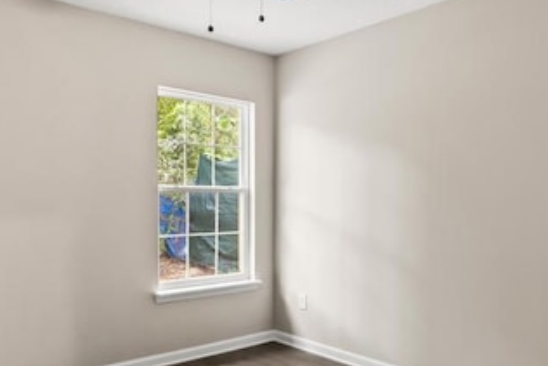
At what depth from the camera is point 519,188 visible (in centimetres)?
294

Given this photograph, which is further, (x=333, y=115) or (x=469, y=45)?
(x=333, y=115)

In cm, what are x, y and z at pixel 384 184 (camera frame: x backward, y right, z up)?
(-362, 78, -2)

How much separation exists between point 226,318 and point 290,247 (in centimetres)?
80

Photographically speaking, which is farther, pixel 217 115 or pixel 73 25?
pixel 217 115

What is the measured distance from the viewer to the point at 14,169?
10.3 feet

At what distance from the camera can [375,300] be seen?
144 inches

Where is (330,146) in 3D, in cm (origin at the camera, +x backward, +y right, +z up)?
(-404, 44, 28)

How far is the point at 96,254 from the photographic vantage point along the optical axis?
344 cm

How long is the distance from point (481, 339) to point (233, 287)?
1.92 meters

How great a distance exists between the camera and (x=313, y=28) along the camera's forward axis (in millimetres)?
3849

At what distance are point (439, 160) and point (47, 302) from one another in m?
2.68

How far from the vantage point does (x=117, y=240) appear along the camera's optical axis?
3.54 m

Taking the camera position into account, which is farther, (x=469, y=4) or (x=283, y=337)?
(x=283, y=337)

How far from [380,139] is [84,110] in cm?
206

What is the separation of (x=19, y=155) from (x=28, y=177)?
0.15m

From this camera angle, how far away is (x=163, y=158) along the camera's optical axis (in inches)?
154

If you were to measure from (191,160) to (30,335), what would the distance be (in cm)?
171

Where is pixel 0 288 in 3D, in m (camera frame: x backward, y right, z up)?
(-3.04, -1.66, -0.65)

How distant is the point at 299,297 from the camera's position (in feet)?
13.9

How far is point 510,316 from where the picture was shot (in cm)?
294
